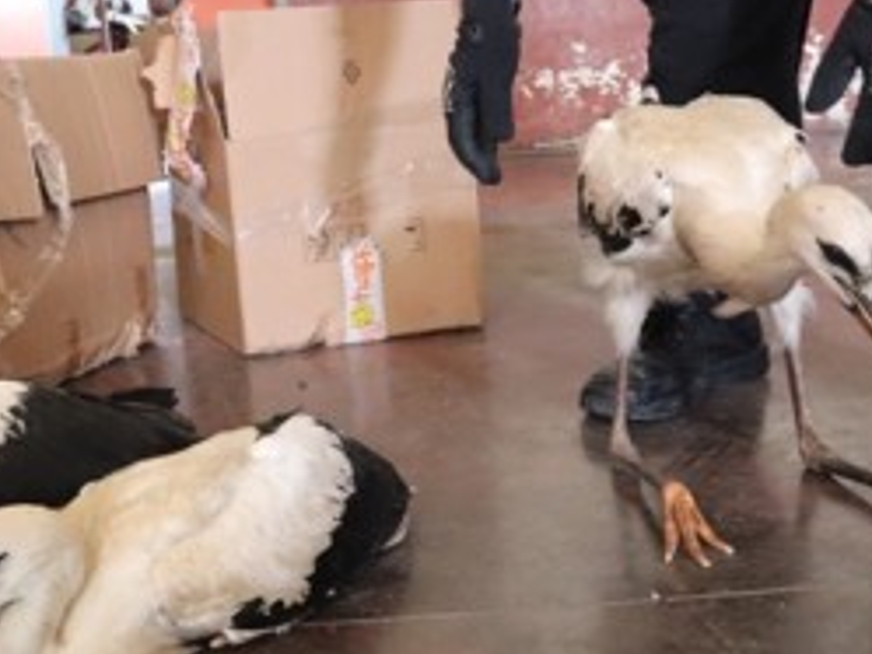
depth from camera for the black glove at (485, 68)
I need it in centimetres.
171.4 cm
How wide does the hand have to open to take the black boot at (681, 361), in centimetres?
10.7 cm
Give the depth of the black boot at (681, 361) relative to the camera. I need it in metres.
1.779 m
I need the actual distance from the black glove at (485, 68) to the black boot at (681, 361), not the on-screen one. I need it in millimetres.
375 mm
